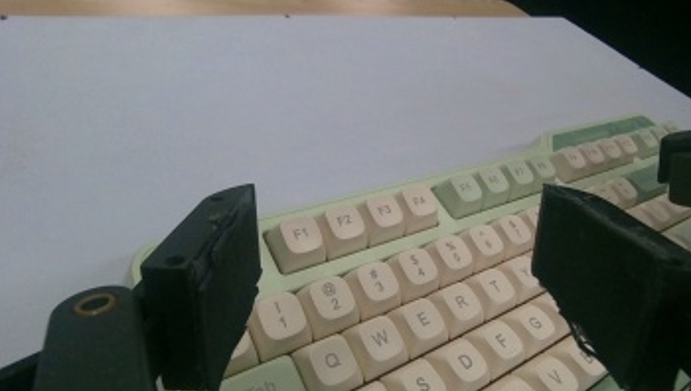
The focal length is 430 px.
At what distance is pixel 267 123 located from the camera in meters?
0.26

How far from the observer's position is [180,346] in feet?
0.22

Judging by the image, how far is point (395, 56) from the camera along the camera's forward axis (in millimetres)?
369

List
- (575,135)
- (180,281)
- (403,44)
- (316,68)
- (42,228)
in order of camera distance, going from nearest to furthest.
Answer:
(180,281), (42,228), (575,135), (316,68), (403,44)

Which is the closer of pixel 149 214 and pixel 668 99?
pixel 149 214

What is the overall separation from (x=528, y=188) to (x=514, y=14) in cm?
47.5

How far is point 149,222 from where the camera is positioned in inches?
7.48

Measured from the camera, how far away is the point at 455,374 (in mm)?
136

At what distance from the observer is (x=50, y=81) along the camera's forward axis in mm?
245

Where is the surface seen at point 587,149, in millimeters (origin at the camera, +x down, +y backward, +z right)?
(-27, -245, 140)

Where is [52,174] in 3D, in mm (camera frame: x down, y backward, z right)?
(-9, -198, -135)

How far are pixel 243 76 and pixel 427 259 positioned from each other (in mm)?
196

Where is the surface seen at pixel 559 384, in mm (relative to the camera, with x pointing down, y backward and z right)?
(64, -142, 73)

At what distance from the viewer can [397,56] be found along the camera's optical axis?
1.212ft

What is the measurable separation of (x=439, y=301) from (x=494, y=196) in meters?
0.07

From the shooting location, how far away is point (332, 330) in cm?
13.9

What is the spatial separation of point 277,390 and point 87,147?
16.6cm

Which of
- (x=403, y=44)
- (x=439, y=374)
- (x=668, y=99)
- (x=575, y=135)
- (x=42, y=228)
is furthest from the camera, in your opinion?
(x=668, y=99)

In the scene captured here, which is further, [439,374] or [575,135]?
[575,135]

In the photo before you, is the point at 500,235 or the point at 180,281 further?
the point at 500,235

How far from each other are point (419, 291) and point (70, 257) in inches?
5.42

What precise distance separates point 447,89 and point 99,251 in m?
0.27

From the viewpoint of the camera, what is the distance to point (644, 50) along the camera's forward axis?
712 millimetres
